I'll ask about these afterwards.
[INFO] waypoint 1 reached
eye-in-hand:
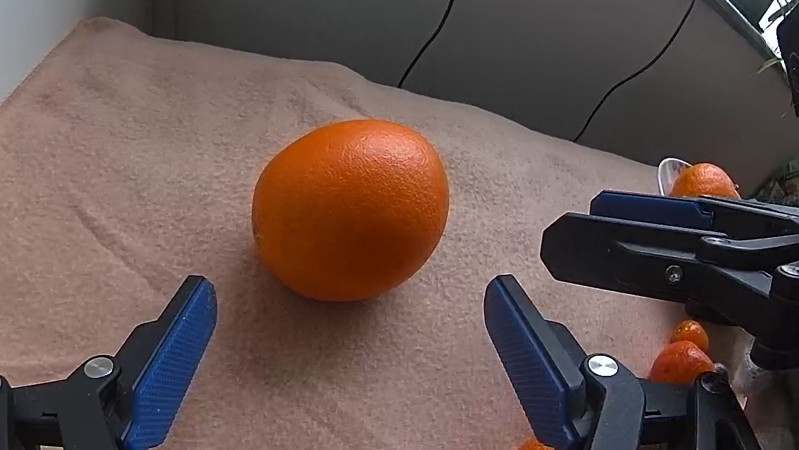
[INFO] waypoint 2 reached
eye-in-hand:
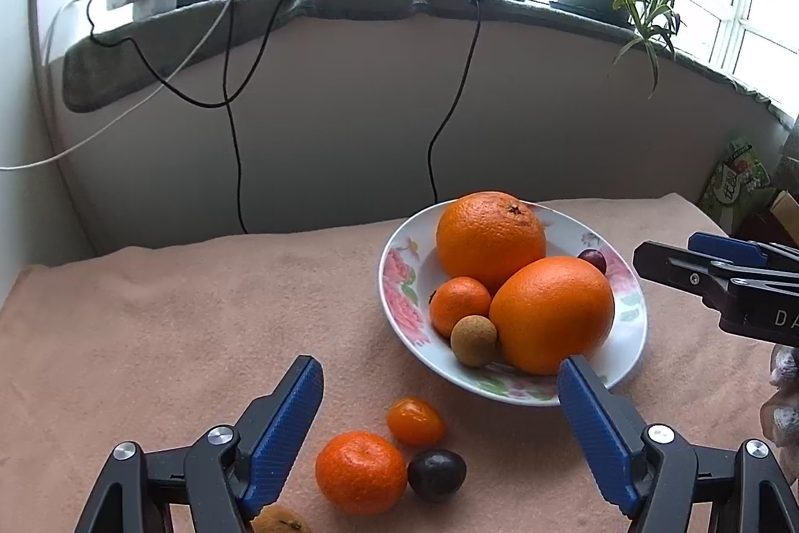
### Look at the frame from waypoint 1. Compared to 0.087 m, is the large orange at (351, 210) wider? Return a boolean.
False

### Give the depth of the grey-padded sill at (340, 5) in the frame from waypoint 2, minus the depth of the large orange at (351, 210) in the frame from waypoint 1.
0.161 m

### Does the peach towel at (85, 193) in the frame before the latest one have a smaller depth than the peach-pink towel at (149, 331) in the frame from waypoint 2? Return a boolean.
True

